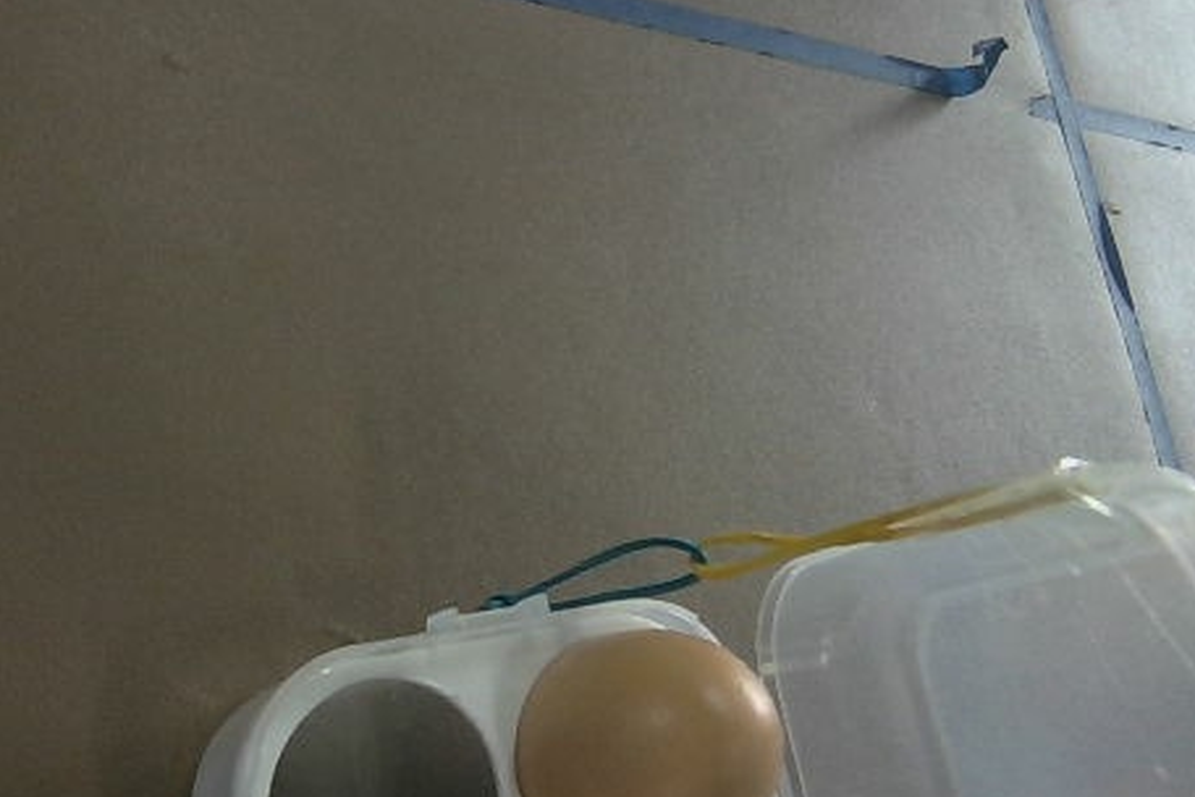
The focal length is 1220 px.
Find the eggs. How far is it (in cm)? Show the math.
Pixel: (651, 751)
Edges: (514, 756), (782, 756)
Apparent size = 782 - 514 = 268 px
True size ≈ 4.6 cm
Depth = focal length * true size / apparent size = 1220 * 4.6 / 268 = 20.9 cm
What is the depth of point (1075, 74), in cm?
44.4
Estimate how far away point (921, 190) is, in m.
0.376
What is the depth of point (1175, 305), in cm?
42.9
